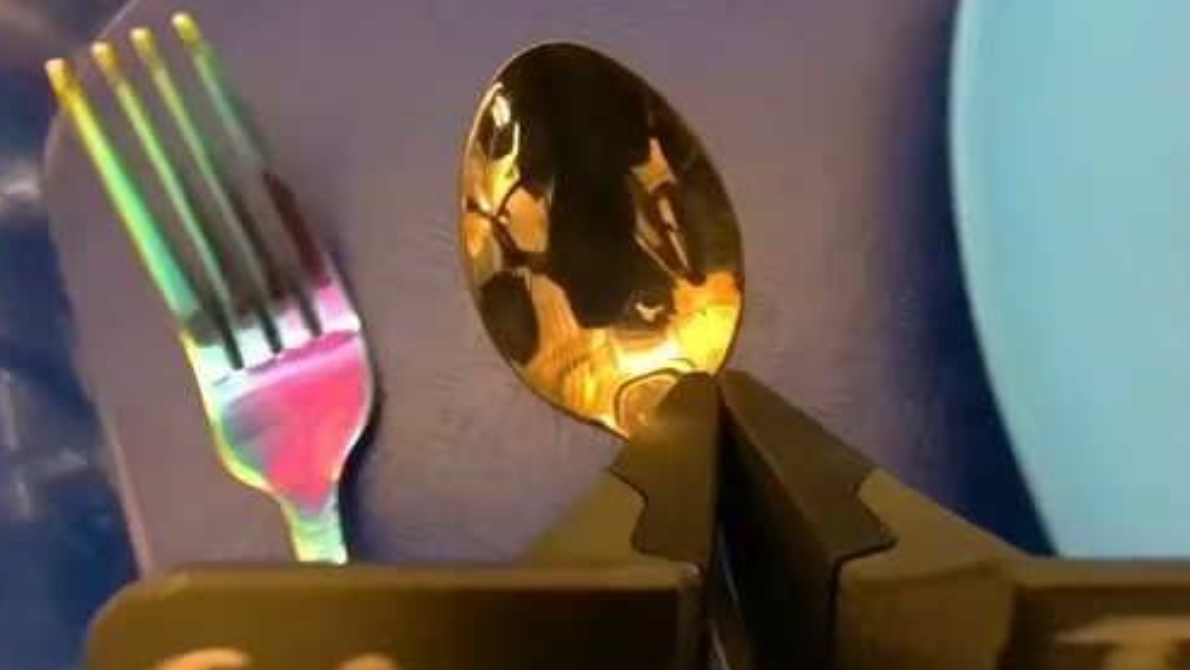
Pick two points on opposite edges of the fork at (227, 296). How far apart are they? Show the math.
Real span: about 2.4 cm
Edge pixels: (174, 321), (326, 252)
Span in the image = sqrt((326 - 174)^2 + (321 - 252)^2) = 167 px
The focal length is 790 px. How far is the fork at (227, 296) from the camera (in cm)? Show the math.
Depth = focal length * real span / span in the image = 790 * 2.4 / 167 = 11.4 cm
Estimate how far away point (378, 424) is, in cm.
11.8
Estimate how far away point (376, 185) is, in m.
0.13
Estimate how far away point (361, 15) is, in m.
0.14
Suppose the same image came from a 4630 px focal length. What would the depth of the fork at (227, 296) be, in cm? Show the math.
Depth = focal length * real span / span in the image = 4630 * 2.4 / 167 = 66.5 cm
